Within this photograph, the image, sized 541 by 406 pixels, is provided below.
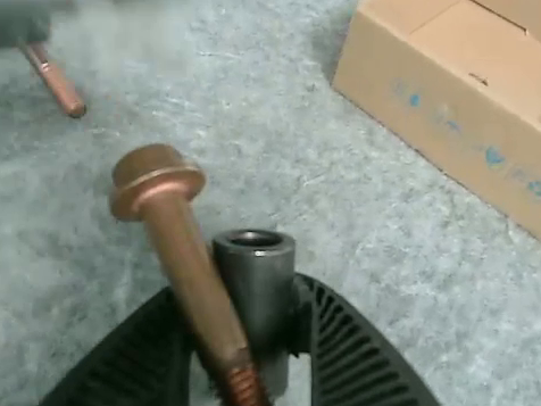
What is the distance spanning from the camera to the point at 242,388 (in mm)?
103

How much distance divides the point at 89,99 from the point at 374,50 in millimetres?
138

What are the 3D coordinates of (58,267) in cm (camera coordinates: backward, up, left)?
(-19.5, -2.4, 7.9)

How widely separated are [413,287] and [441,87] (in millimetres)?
90

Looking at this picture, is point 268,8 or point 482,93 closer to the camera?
point 482,93

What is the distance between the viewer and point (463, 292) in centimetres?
21.5

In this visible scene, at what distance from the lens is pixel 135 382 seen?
0.089 meters

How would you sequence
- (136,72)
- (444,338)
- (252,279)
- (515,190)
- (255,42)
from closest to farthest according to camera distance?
1. (252,279)
2. (444,338)
3. (515,190)
4. (136,72)
5. (255,42)

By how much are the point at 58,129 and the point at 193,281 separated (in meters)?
0.154

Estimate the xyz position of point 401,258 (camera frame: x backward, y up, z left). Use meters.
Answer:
(-0.221, -0.024, -0.057)

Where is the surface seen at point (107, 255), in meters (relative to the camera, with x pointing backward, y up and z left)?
(-0.201, -0.020, 0.063)

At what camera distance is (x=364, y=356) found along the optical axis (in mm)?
99

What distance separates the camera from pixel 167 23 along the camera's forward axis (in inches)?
11.34

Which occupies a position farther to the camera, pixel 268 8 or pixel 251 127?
pixel 268 8

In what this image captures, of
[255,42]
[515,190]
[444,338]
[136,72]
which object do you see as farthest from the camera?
[255,42]

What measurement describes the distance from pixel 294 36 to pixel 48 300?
19.7cm

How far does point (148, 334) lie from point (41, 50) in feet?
0.650

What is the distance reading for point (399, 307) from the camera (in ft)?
0.679

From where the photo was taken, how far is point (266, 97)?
0.265m

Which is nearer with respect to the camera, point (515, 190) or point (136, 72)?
point (515, 190)

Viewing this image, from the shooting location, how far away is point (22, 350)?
0.580ft

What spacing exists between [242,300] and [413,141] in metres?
0.170

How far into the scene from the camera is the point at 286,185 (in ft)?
0.766
